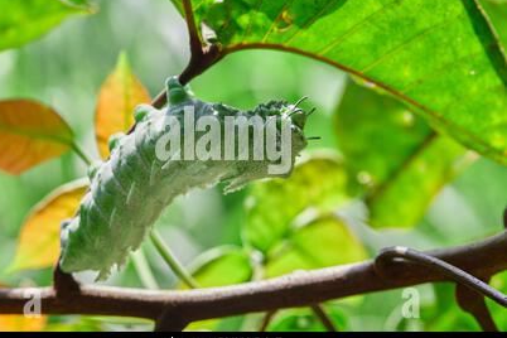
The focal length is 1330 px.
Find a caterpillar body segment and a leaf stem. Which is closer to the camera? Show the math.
Caterpillar body segment: pixel (170, 174), depth ≈ 33.6 cm
Leaf stem: pixel (173, 260), depth ≈ 43.5 cm
Comparison: 33.6 < 43.5
Closer to the camera: caterpillar body segment
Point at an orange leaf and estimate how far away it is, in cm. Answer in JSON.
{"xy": [11, 133], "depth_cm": 44.2}
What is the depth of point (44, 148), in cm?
44.4
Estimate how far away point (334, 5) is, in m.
0.372
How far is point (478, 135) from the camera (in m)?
0.389
